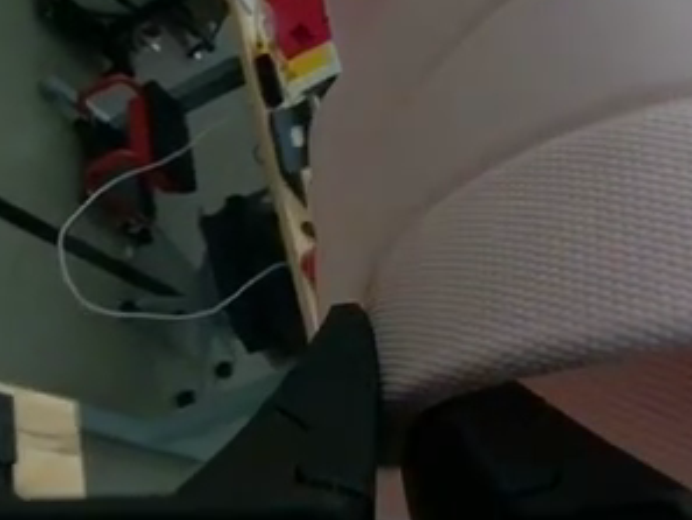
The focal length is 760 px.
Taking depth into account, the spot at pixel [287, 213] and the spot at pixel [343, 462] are 2.00 m apart.
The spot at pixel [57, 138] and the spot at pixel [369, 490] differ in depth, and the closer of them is the spot at pixel [369, 490].
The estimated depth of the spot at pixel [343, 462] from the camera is 0.06 m.
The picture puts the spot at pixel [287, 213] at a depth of 2.05 m.
